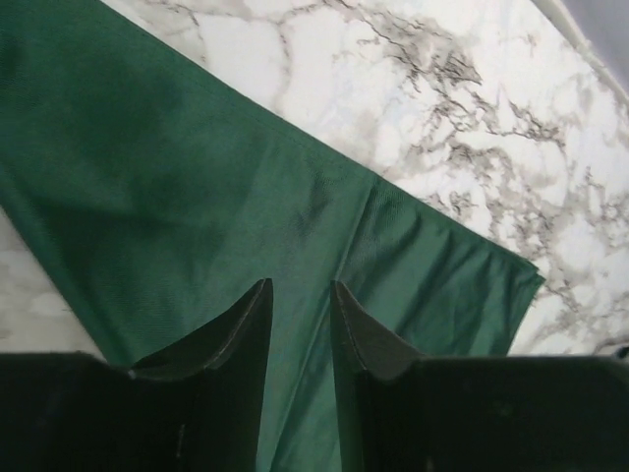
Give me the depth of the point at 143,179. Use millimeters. ~160 millimeters
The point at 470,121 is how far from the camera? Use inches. ~11 inches
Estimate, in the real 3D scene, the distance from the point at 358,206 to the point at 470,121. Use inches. ~5 inches
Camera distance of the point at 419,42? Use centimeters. ~23 centimeters
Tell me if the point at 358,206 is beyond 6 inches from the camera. Yes
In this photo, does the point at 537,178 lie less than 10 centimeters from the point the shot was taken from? No
